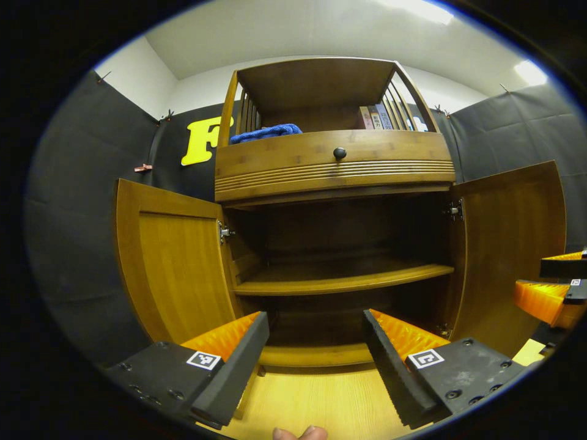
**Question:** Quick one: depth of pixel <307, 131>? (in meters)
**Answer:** 0.788 m

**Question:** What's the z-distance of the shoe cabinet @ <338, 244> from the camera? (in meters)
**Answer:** 0.715 m

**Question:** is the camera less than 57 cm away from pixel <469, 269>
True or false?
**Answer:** true

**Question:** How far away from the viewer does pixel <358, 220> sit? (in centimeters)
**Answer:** 70.1 cm

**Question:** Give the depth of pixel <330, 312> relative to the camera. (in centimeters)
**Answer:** 73.2 cm

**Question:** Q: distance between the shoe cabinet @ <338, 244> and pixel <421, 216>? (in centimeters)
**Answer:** 32.8 cm

